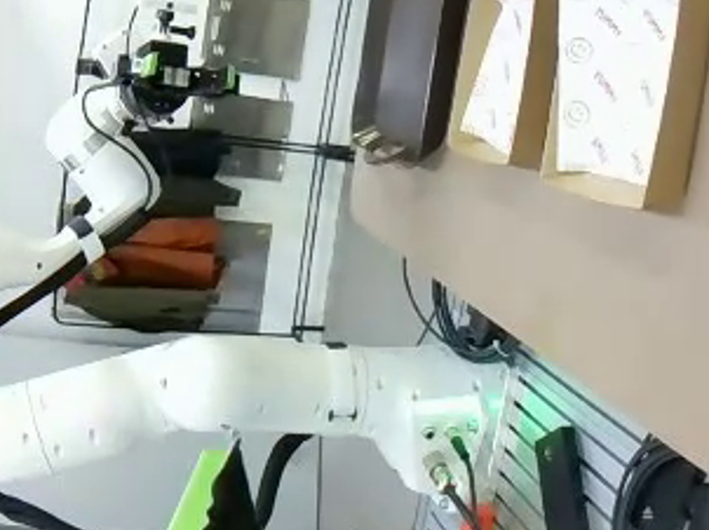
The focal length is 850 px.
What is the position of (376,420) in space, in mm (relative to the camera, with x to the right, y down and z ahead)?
(24, 184, 996)

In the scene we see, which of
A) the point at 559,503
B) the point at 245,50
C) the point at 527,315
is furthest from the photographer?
the point at 245,50

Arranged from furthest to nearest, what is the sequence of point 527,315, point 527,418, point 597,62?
point 527,418 → point 527,315 → point 597,62

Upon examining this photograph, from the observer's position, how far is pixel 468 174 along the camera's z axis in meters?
0.771

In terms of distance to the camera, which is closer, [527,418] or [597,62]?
[597,62]

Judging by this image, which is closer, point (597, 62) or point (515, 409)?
point (597, 62)

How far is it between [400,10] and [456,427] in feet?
1.657

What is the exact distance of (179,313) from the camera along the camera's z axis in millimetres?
4357

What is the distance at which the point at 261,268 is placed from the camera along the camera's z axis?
4553 millimetres

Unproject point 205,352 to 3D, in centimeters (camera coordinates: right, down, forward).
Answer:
(-16.9, 9.9, 95.2)

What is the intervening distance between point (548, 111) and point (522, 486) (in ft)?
1.500

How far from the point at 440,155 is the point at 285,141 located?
365.4 centimetres

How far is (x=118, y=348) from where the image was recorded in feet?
14.512

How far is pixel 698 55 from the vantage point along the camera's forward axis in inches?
17.42

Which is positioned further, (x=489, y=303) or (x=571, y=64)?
(x=489, y=303)

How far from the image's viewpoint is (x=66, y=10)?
4068 mm

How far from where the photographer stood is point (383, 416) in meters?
0.995

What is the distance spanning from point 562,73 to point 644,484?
0.357 metres

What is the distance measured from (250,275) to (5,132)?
1506mm

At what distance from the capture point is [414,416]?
99.2 centimetres

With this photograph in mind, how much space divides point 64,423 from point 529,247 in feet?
1.929

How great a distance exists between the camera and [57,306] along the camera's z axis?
4330mm

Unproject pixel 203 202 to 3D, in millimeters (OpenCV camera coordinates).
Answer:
(-768, -307, 4254)
